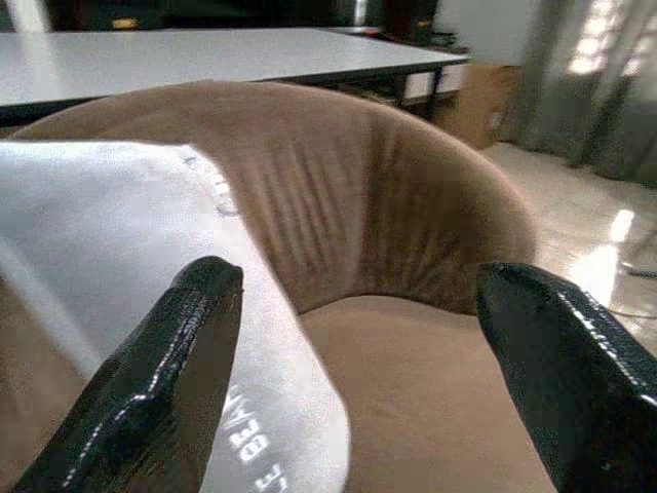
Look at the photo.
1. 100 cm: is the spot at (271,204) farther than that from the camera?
no
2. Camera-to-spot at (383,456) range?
roughly 44.5 cm
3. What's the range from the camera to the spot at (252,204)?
roughly 60.5 cm
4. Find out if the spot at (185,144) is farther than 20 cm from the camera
yes
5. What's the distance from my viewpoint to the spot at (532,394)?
roughly 7.9 cm
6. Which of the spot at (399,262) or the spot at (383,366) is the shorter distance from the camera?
the spot at (383,366)
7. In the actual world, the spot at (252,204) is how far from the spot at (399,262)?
roughly 27.4 cm
